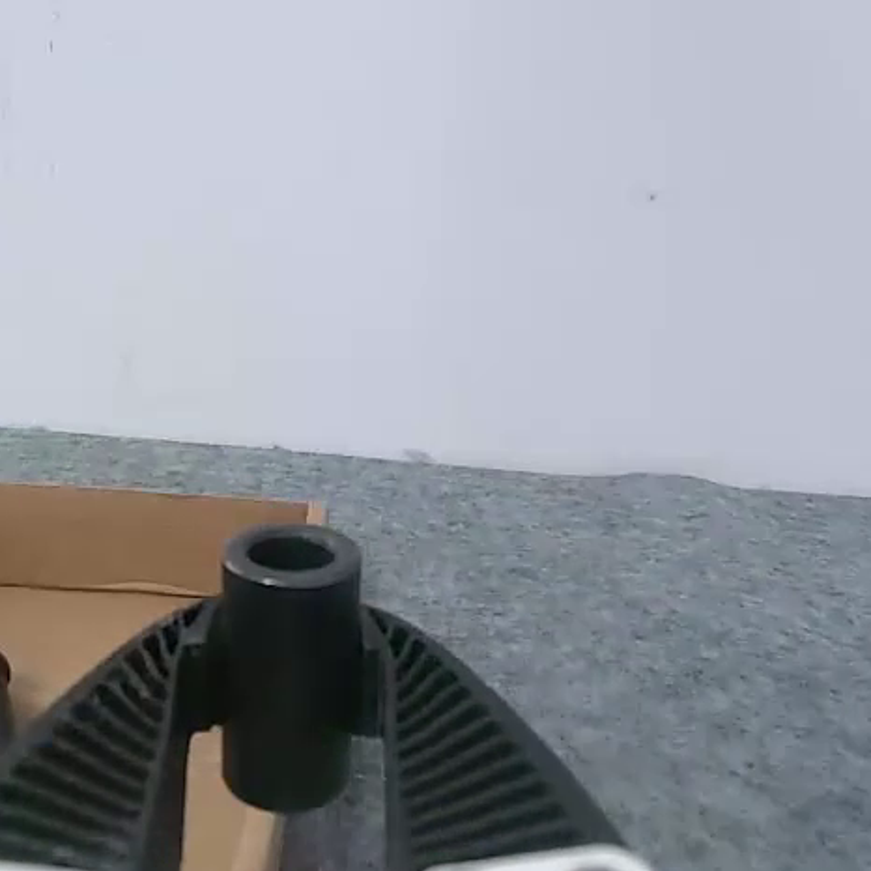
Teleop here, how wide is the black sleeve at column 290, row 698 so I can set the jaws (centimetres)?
The true width of the black sleeve at column 290, row 698 is 2.0 centimetres.
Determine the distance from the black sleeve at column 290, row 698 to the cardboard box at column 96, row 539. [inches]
The distance of the black sleeve at column 290, row 698 from the cardboard box at column 96, row 539 is about 7.7 inches.
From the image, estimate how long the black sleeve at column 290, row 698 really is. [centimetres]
The estimated length of the black sleeve at column 290, row 698 is 3.9 centimetres.
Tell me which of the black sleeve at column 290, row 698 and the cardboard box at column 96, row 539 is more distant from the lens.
Between the black sleeve at column 290, row 698 and the cardboard box at column 96, row 539, the more distant from the lens is the cardboard box.
